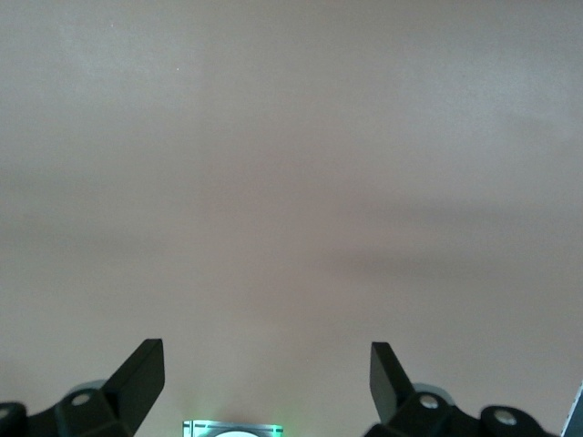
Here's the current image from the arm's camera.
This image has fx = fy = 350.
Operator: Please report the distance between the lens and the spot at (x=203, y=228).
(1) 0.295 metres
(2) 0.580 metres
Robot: 2
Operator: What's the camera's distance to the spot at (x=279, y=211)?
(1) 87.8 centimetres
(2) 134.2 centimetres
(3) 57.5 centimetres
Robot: 3
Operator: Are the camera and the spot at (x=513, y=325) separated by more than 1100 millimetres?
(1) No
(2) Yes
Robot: 1
